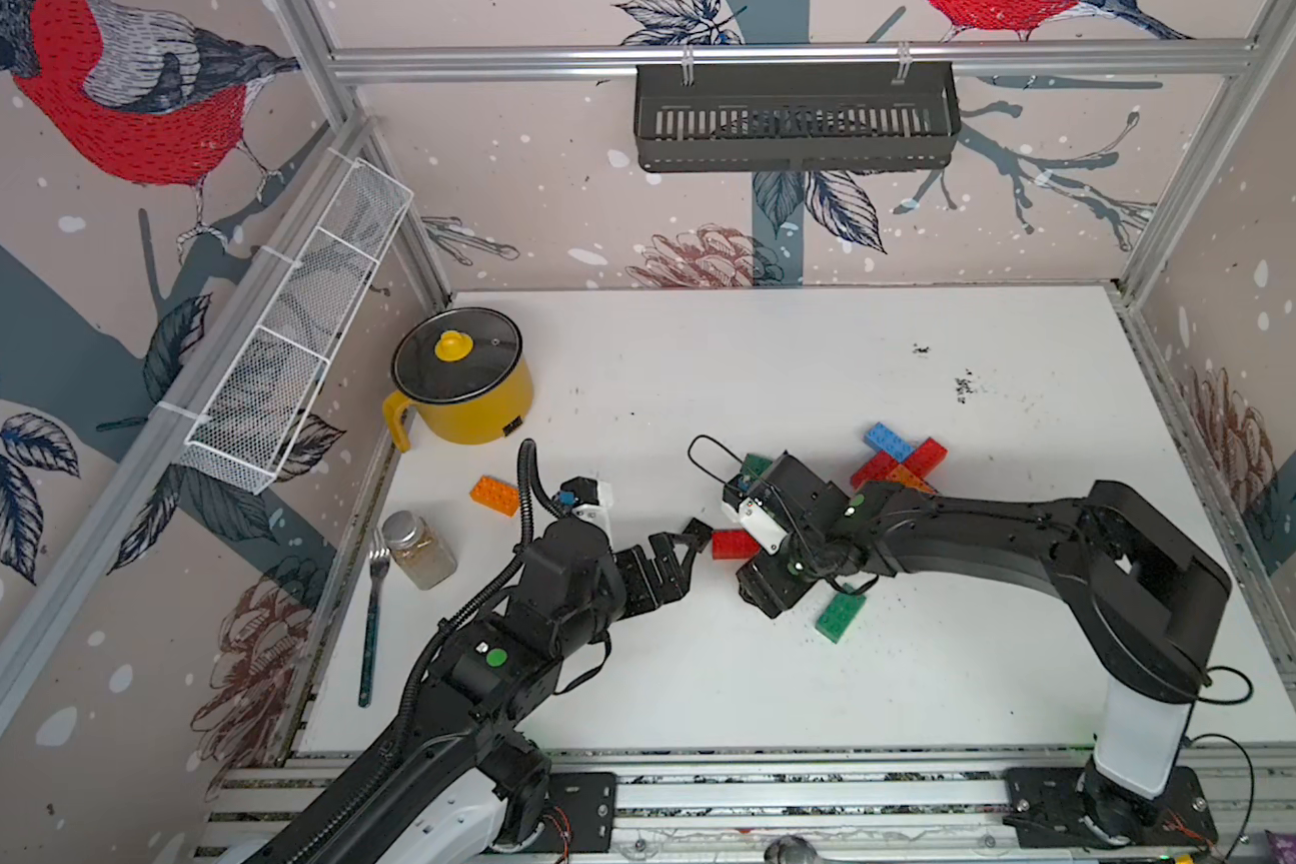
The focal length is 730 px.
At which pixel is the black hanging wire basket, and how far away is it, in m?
(746, 116), 1.078 m
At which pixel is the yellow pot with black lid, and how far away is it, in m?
(464, 374), 0.981 m
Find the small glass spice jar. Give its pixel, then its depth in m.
(412, 541), 0.837 m
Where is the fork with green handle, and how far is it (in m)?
(379, 562), 0.921 m
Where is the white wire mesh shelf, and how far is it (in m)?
(304, 304), 0.902 m
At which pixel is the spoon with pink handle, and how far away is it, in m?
(791, 858), 0.734 m
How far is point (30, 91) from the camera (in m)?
0.59
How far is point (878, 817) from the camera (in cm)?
75.5
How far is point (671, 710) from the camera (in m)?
0.82
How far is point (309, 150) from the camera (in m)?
0.94
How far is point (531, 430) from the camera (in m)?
1.07
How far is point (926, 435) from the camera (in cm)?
101.8
